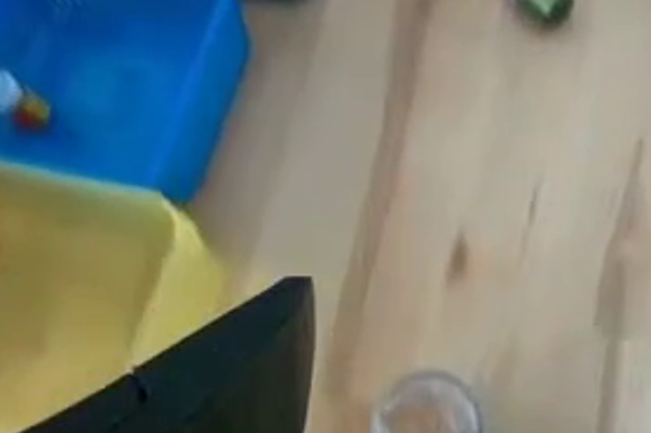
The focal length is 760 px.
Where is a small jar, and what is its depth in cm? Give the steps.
Pixel: (425, 427)
Endpoints: (371, 428), (483, 428)
Size in the image = 483 − 371 = 112 px
Physical size ≈ 3.9 cm
Distance = focal length × physical size / size in the image = 760 × 3.9 / 112 = 26.5 cm
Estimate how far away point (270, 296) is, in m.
0.100
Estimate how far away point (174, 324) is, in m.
0.293
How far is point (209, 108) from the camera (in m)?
0.341
